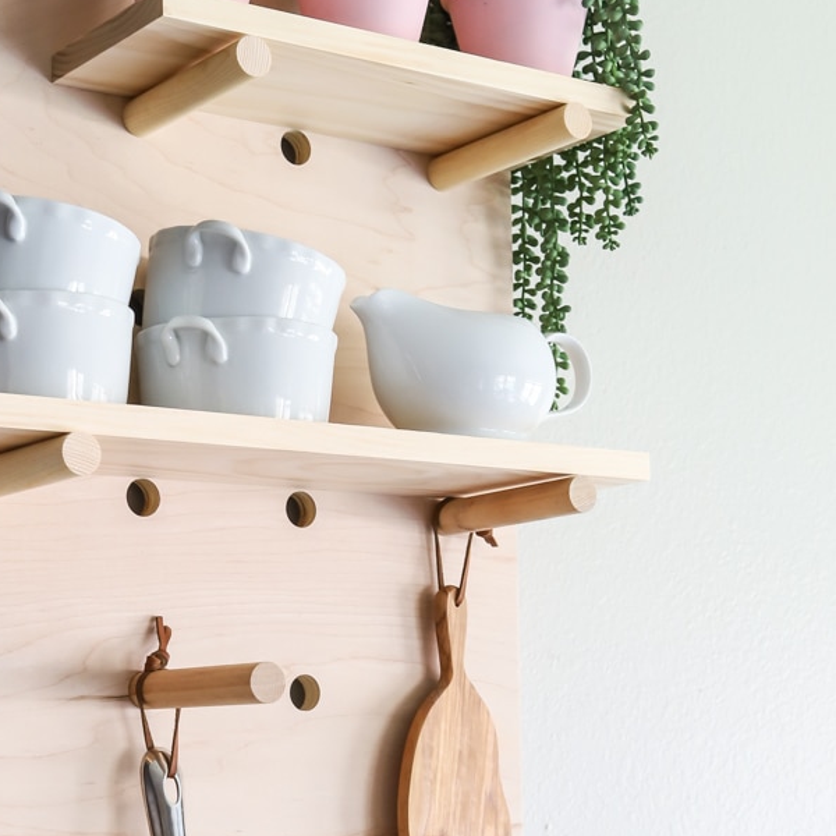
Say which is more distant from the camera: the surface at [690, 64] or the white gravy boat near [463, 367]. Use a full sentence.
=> Looking at the surface at [690, 64] and the white gravy boat near [463, 367], the one further back is the surface at [690, 64].
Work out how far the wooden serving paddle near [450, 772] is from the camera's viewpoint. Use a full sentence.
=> From the lens, the wooden serving paddle near [450, 772] is about 2.01 meters away.
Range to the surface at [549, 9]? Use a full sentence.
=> Seen from the camera, the surface at [549, 9] lies at a depth of 1.92 meters.
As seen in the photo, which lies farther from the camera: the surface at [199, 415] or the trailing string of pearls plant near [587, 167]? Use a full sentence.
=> Of the surface at [199, 415] and the trailing string of pearls plant near [587, 167], the more remote from the camera is the trailing string of pearls plant near [587, 167].
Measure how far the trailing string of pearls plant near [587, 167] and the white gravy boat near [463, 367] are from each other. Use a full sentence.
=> The trailing string of pearls plant near [587, 167] and the white gravy boat near [463, 367] are 0.27 meters apart.
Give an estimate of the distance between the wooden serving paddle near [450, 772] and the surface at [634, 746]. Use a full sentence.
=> distance from the wooden serving paddle near [450, 772] to the surface at [634, 746] is roughly 0.23 meters
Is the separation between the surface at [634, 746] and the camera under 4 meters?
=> yep
